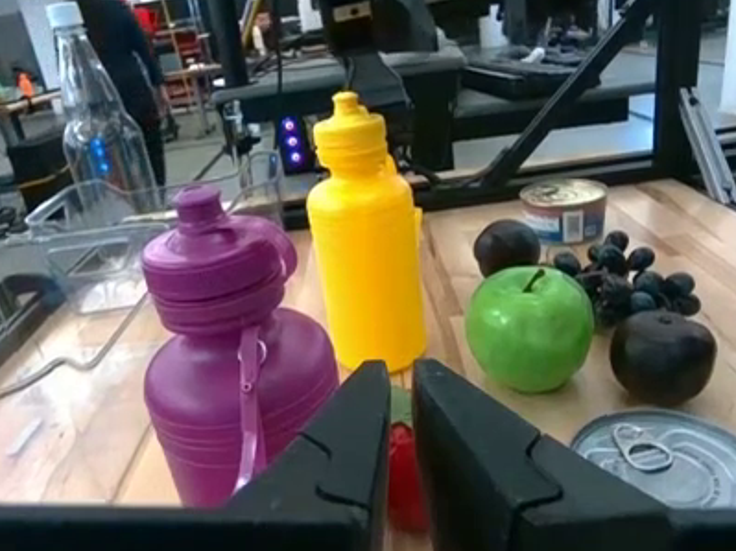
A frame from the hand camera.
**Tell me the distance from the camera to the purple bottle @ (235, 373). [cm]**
About 19.5 centimeters.

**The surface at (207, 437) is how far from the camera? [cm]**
About 19.3 centimeters.

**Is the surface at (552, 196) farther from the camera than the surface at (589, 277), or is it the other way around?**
The surface at (552, 196).

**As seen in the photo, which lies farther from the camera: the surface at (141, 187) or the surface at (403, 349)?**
The surface at (141, 187).

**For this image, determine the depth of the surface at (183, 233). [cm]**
About 19.2 centimeters.

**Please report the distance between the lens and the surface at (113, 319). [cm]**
About 58.8 centimeters.

